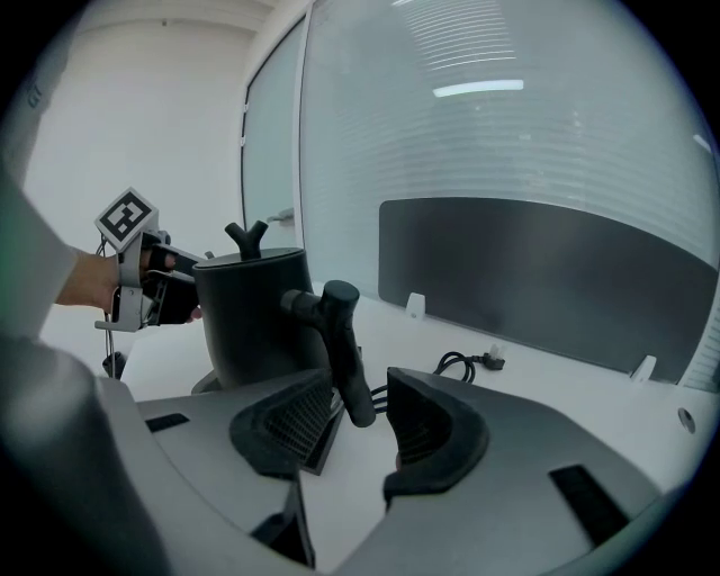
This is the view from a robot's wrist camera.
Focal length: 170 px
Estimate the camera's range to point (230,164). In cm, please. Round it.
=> ~105 centimetres.
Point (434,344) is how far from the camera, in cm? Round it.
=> ~28 centimetres.
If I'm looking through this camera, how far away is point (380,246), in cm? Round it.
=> ~39 centimetres.
